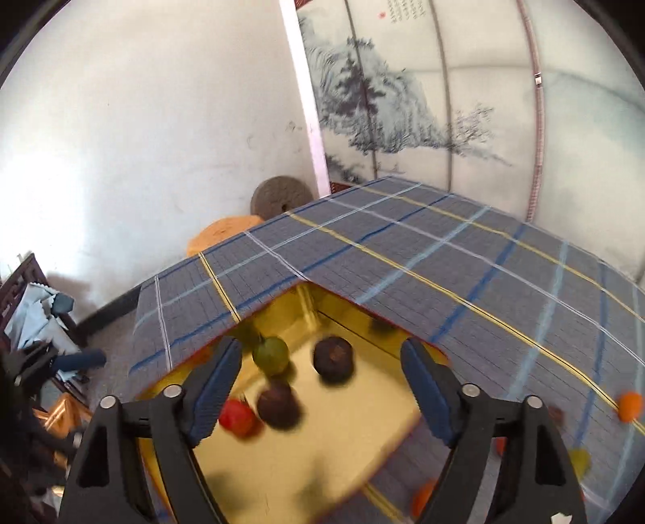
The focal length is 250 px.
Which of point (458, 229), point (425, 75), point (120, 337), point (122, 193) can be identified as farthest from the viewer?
point (120, 337)

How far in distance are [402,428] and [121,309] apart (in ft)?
6.404

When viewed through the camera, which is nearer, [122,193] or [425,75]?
[425,75]

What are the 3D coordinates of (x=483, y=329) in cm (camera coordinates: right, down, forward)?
(17.8, 6.1, 22.5)

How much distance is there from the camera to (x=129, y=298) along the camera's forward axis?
1.384 meters

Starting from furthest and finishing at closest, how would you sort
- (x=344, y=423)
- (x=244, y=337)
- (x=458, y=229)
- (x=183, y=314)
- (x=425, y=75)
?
(x=425, y=75), (x=458, y=229), (x=183, y=314), (x=244, y=337), (x=344, y=423)

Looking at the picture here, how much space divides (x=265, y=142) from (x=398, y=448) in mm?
1746

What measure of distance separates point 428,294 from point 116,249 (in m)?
1.764

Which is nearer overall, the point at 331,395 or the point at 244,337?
the point at 331,395

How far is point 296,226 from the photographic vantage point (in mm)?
495

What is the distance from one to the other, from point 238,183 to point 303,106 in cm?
73.8

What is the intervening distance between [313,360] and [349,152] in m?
1.513

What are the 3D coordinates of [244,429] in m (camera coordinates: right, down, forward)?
(-0.065, 0.130, 0.171)

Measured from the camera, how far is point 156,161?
1152mm

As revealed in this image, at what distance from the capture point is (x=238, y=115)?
1.300 meters

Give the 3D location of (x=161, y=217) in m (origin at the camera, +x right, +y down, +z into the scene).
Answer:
(-1.031, -0.365, 1.331)

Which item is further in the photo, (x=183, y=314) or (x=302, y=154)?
(x=302, y=154)

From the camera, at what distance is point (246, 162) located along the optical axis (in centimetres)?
148.8

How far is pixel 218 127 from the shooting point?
4.174 ft

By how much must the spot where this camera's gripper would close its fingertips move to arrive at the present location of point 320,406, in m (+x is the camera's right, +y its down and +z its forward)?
(-0.002, 0.080, 0.067)

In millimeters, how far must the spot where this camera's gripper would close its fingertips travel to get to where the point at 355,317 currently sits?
109

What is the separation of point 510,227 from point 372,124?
1.094 m

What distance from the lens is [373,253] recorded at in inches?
14.75

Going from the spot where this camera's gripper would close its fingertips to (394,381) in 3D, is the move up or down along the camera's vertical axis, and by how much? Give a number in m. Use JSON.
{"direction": "down", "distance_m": 0.061}

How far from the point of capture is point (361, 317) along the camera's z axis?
225 mm

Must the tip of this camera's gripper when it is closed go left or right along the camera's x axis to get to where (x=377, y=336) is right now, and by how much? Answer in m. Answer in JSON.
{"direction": "right", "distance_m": 0.051}

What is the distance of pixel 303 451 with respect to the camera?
16.3cm
